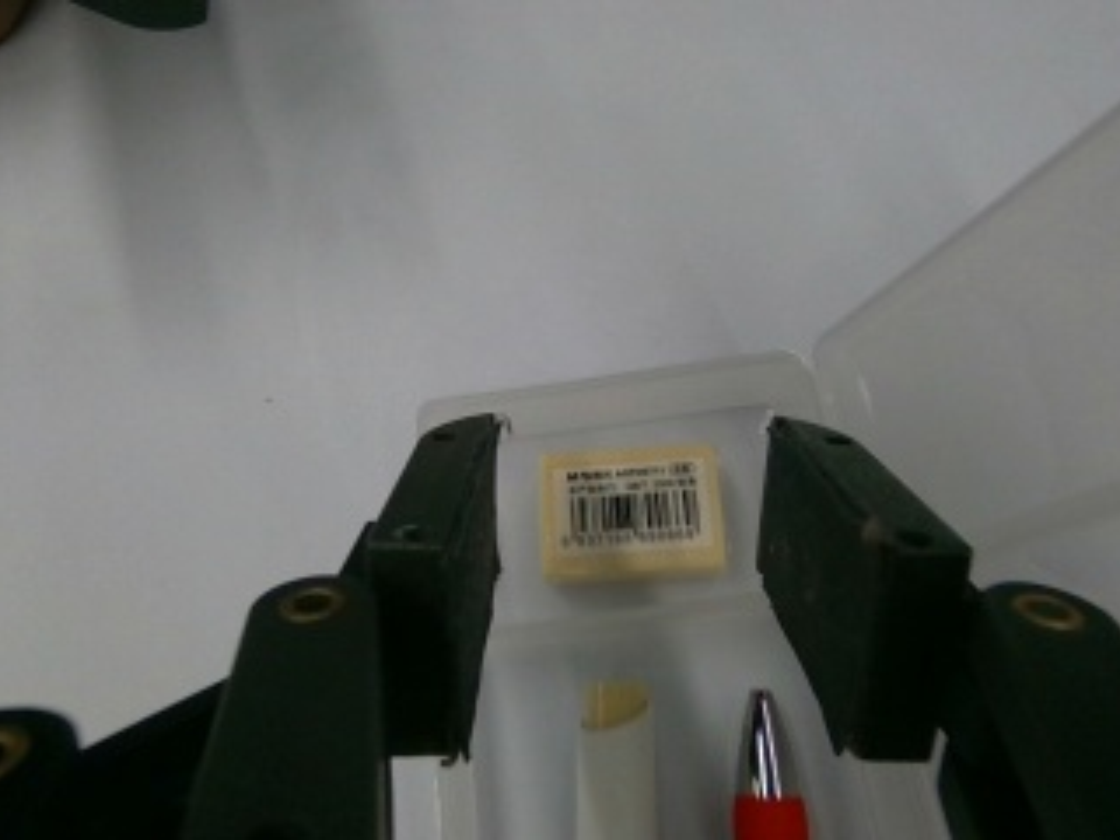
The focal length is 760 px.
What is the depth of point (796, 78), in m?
0.186
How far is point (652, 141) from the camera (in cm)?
18.2
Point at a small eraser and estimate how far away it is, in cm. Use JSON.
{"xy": [631, 498], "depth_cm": 13.3}
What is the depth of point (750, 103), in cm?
18.4
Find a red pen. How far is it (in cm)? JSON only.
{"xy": [761, 782], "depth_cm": 12.0}
